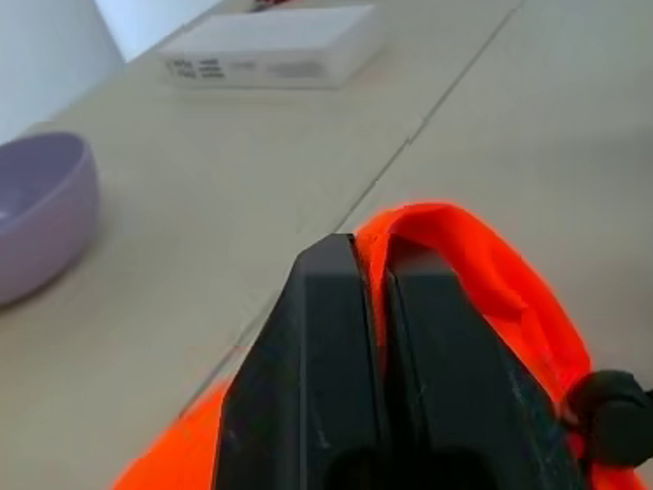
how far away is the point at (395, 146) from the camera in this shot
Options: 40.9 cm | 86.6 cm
40.9 cm
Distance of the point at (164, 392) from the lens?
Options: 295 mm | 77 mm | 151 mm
295 mm
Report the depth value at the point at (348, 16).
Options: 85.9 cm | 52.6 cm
52.6 cm
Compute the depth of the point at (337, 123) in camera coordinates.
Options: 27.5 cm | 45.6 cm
45.6 cm
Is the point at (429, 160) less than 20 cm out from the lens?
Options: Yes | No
No
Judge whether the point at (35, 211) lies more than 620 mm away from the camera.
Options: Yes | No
No
